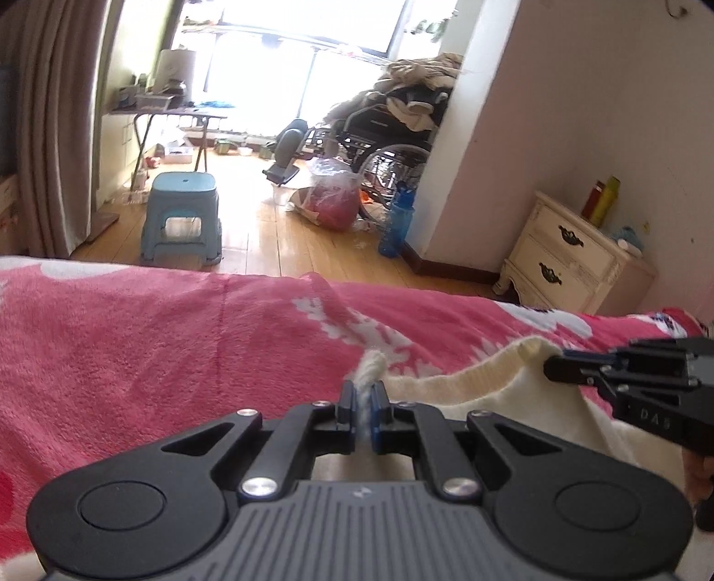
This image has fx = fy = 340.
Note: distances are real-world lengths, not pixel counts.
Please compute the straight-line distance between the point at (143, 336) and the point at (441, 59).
1.87 m
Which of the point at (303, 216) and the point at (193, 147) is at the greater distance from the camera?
The point at (193, 147)
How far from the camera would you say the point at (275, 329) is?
0.25 m
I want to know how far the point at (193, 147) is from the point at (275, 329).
2.45 m
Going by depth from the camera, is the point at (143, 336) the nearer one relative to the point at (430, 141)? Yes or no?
Yes
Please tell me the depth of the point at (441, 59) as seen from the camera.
1.46 m
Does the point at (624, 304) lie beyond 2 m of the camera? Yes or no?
No
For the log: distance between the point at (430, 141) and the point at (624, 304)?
1.15 m
